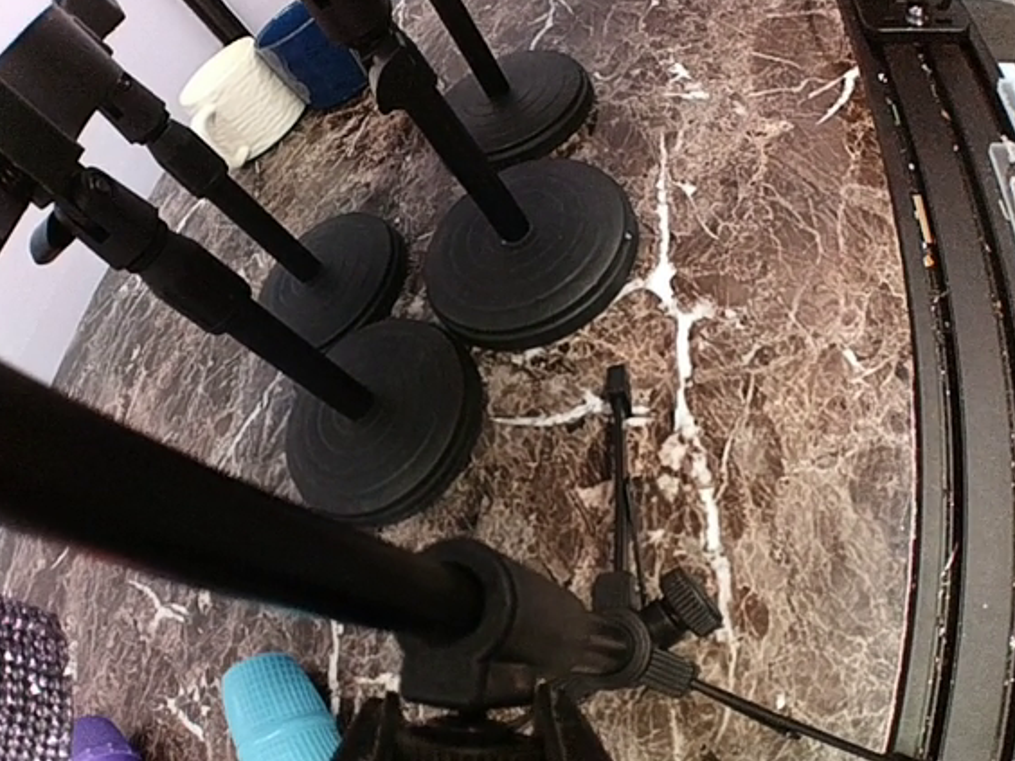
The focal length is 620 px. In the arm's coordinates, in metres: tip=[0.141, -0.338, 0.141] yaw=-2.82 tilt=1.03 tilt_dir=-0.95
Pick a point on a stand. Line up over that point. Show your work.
Stand: pixel (252, 533)
Going straight down, the gripper lands at: (469, 719)
Gap right in the image ≈ 0.013 m, after correcting for the viewing angle (in raw pixels, the point is left of the landing spot)
Gap up in the image ≈ 0.013 m
Image right, in the arm's axes = (cos(yaw), sin(yaw)) = (cos(-2.82), sin(-2.82)) = (-0.949, -0.316)
Image up, in the arm's axes = (-sin(yaw), cos(yaw)) = (0.316, -0.949)
Move = gap right × image right + gap up × image up = 0.013 × (-0.949, -0.316) + 0.013 × (0.316, -0.949) = (-0.008, -0.016) m
New position = tip + move = (0.141, -0.338) + (-0.008, -0.016) = (0.133, -0.354) m
Distance to move = √((-0.008)² + (-0.016)²) = 0.018 m
Already lined up (within 0.02 m)? 0.018 < 0.02, so yes
